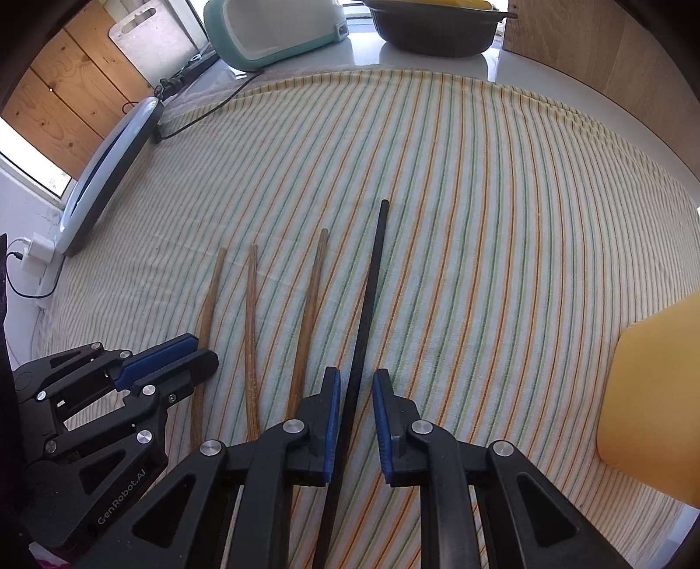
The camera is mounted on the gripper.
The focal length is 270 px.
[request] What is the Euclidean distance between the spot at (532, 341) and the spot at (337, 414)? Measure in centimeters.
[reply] 10.4 cm
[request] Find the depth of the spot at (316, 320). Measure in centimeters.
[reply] 13.8 cm
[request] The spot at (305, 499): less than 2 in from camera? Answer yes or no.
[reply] no
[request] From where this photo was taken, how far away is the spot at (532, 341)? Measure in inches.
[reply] 4.6 in
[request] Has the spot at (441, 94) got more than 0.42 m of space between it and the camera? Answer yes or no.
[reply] no
